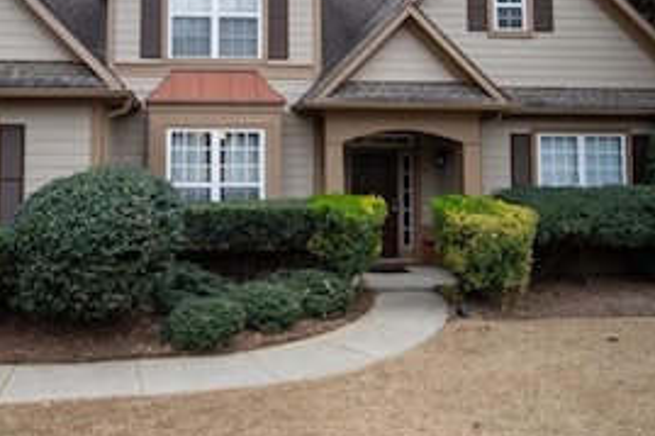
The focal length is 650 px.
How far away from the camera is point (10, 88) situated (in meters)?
9.61

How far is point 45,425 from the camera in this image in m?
5.63

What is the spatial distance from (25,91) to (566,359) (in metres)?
8.41

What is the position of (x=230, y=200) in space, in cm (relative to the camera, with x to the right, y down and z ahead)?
(-175, -33, 1133)

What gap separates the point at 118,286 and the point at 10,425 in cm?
244

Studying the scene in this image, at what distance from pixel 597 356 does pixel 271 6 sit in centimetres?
775

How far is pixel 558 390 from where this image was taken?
739cm

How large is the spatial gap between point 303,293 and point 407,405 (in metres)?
3.16

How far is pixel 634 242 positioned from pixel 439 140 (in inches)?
149

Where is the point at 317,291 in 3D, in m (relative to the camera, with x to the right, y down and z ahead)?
(-0.22, 0.99, 9.81)

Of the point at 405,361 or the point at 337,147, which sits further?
the point at 337,147

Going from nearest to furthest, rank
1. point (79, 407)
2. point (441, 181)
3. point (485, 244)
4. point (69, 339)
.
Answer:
point (79, 407)
point (69, 339)
point (485, 244)
point (441, 181)

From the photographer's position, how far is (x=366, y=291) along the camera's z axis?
37.6 feet

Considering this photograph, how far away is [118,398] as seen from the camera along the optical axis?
253 inches

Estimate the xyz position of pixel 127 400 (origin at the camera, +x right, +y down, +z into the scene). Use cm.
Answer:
(-196, 172, 637)

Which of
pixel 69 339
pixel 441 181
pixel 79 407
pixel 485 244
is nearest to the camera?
pixel 79 407

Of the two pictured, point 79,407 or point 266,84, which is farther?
point 266,84

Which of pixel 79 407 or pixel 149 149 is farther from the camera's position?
pixel 149 149

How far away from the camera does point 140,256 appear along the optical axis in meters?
7.90

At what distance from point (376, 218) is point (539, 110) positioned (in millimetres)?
5098

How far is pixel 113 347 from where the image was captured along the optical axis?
8.01m

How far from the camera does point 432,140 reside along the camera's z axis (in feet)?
46.1

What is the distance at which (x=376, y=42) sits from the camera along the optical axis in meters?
12.1
